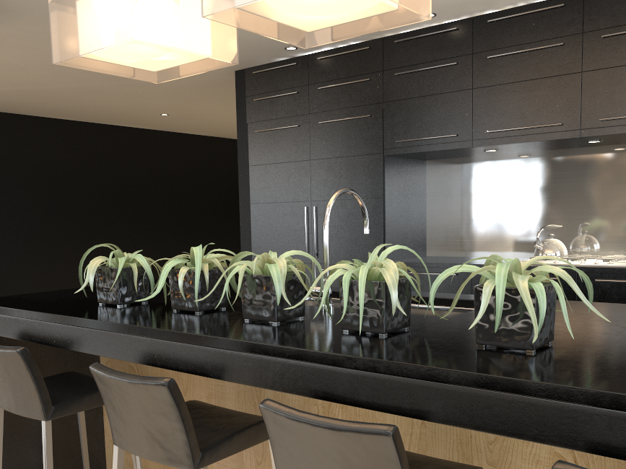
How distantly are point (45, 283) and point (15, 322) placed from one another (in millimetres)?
6122

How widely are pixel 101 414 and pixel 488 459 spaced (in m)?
1.98

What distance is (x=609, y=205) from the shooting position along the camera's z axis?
465cm

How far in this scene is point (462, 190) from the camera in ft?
17.5

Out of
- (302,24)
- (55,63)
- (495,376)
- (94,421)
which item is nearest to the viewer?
(495,376)

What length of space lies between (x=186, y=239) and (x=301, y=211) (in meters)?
4.84

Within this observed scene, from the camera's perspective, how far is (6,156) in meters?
7.71

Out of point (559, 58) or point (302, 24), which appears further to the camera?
point (559, 58)

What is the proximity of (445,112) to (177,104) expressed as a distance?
3.90 m

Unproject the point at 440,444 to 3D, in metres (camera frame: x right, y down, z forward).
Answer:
(0.40, 0.66, 1.96)

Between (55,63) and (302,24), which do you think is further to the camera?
(55,63)

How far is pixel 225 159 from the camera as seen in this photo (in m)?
10.6

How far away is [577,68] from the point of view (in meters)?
4.11

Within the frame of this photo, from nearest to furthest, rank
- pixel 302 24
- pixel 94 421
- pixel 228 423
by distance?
pixel 228 423 → pixel 302 24 → pixel 94 421

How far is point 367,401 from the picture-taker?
1.42 meters

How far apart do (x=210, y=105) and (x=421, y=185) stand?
327cm

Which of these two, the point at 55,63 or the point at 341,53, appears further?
the point at 341,53

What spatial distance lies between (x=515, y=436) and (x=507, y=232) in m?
4.08

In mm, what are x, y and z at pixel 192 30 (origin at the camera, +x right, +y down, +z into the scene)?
(-475, -799, 2573)

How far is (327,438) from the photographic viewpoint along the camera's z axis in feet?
4.42

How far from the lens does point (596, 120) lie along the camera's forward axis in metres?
4.05

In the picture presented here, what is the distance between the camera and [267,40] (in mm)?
4971

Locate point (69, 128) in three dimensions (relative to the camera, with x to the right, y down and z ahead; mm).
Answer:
(-3175, -1374, 8393)
